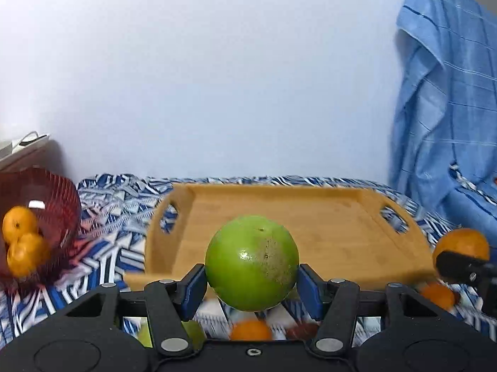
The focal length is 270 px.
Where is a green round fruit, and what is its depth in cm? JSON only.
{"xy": [251, 257], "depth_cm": 12.7}
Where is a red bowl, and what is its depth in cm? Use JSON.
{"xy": [49, 194], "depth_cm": 32.3}
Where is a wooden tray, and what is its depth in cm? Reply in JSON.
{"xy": [338, 228], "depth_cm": 37.5}
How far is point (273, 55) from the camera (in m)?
0.55
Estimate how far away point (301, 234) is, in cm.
35.6
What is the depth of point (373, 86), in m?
0.61
